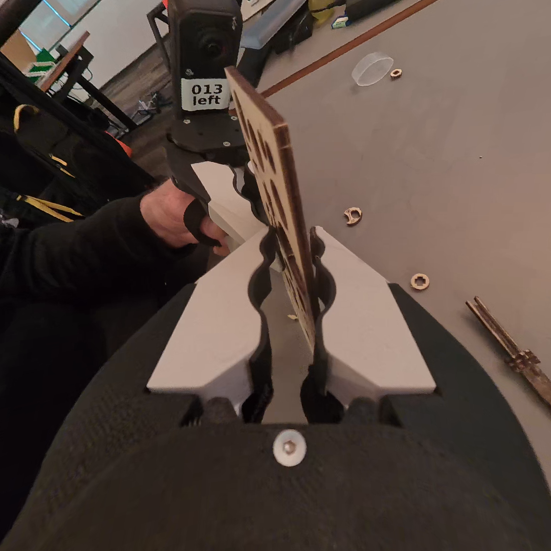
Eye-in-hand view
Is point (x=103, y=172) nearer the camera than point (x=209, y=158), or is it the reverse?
point (x=209, y=158)
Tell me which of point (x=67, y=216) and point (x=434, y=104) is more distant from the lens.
point (x=67, y=216)
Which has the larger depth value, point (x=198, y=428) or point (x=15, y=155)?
point (x=15, y=155)
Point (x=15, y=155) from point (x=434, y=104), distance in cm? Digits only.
143
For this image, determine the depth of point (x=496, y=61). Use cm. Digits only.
23
